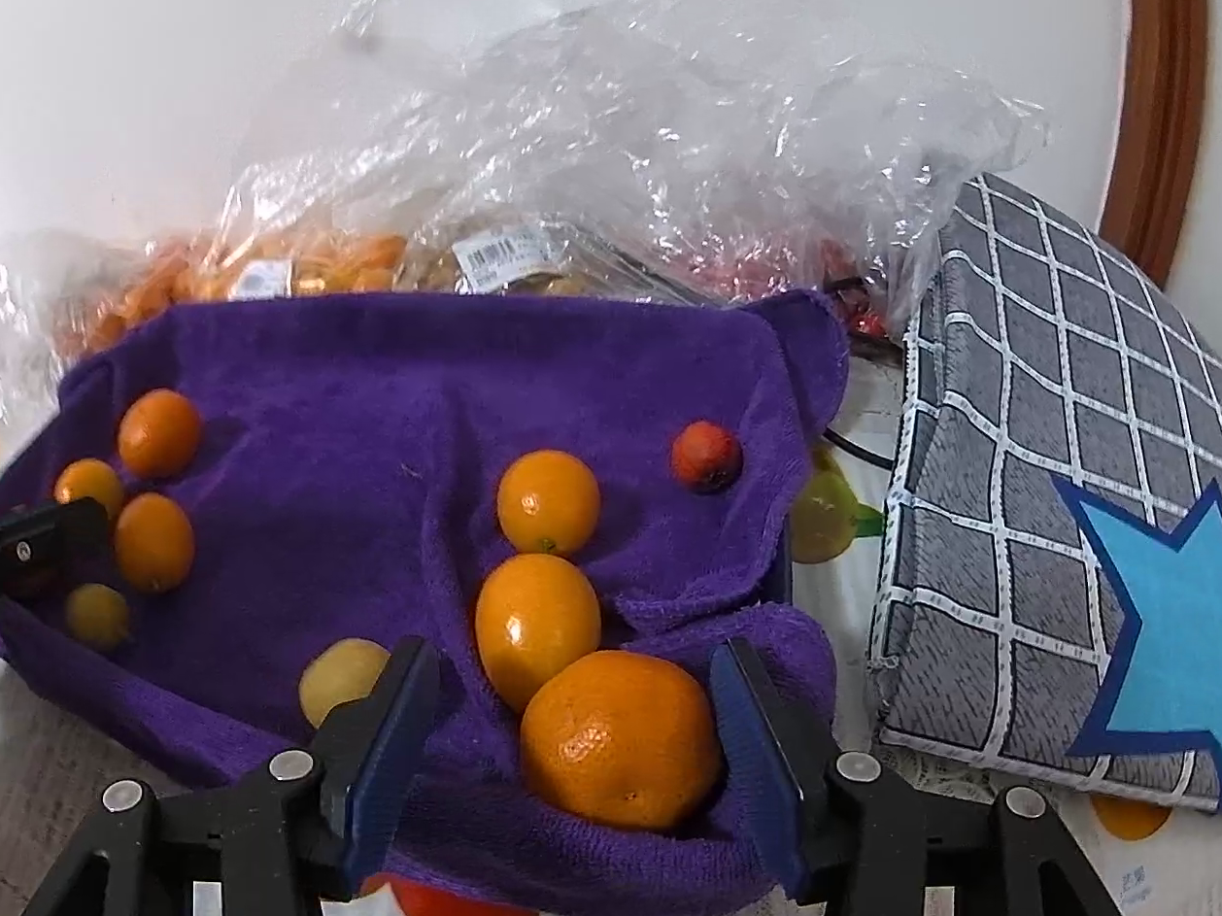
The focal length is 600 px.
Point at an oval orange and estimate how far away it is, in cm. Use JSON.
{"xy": [539, 619], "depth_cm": 14.1}
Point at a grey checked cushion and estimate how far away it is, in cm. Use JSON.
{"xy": [1078, 458], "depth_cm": 17.4}
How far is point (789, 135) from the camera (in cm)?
21.5
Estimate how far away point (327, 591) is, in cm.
18.0
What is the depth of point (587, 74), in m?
0.27
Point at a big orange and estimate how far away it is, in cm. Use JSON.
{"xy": [622, 740], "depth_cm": 10.7}
